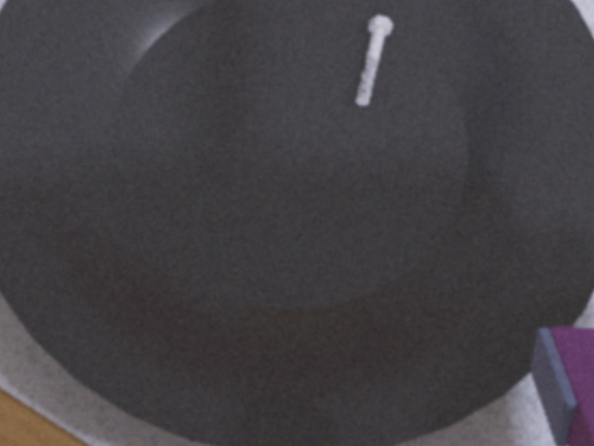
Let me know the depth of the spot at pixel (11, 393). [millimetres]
222 millimetres
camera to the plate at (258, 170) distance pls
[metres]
0.240 metres
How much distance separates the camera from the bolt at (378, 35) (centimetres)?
25.1 centimetres
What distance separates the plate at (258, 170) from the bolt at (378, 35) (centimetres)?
4.5 centimetres
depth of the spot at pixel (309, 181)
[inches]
9.4 inches
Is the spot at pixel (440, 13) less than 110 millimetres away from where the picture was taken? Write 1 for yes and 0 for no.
0
